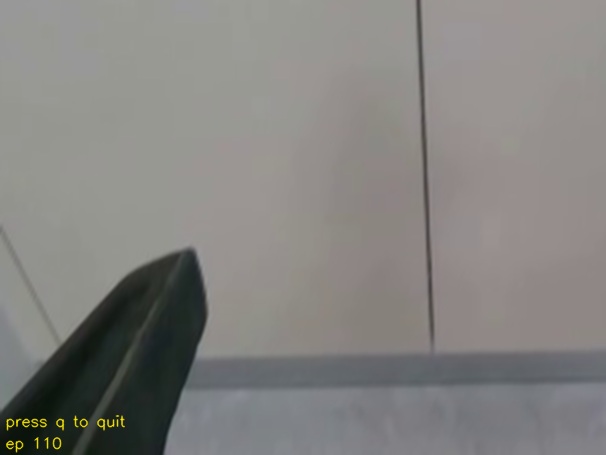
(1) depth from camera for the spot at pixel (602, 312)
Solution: 31 in
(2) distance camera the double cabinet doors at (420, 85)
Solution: 25 in
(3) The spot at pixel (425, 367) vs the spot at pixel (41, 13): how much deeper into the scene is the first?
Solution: 12 in
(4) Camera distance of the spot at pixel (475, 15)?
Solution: 23 in
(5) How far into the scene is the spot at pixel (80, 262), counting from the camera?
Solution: 33 in
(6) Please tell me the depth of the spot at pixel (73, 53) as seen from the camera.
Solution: 26 in
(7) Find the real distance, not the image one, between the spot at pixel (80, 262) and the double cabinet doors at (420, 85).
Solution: 16 in
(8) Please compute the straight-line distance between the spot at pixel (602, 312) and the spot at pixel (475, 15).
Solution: 14 in
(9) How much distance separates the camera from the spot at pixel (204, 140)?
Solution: 28 in
